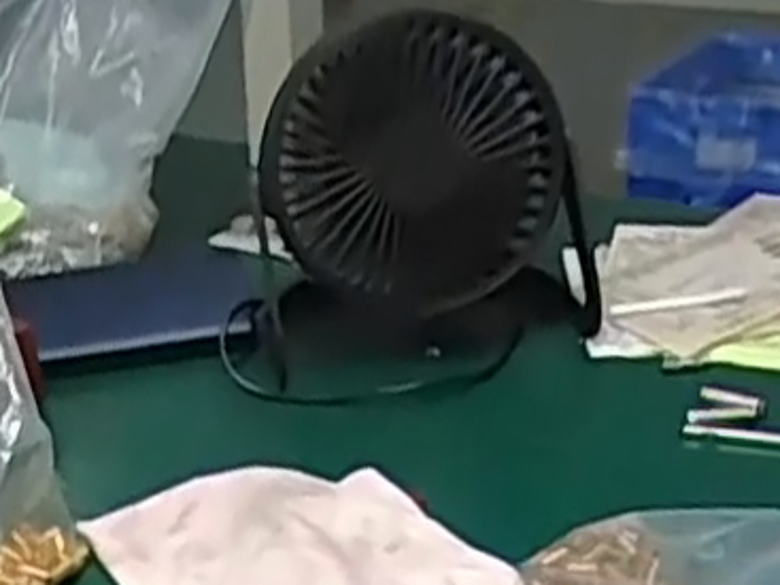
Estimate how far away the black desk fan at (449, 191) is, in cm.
63.6
